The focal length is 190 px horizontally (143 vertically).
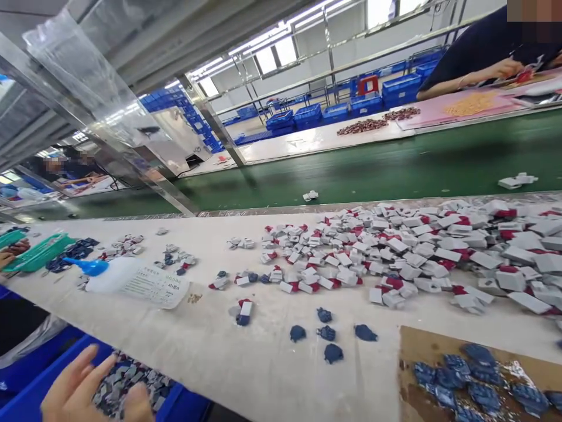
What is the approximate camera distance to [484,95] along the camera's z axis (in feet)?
2.364

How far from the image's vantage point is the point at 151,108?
8.634 feet

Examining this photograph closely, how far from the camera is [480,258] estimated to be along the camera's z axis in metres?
0.244

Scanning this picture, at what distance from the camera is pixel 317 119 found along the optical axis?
3383mm

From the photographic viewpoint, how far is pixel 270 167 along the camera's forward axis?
2.722 ft

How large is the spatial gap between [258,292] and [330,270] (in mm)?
138

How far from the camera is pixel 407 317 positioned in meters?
0.238

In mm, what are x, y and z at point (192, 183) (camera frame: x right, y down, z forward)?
(-519, -214, 1059)

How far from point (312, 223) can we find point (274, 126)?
3.592 m

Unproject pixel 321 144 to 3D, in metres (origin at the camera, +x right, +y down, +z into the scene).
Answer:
(0.167, -0.364, 0.784)

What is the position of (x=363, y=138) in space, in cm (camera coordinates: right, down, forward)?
(30.3, -35.7, 71.5)

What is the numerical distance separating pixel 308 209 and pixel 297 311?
285 mm

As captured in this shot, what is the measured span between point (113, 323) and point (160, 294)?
0.165 m

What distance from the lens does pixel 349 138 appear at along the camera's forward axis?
2.469 feet

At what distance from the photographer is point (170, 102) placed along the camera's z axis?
2.528 m

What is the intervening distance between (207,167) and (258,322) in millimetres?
1070

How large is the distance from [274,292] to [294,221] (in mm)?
200

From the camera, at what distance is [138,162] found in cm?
44.4
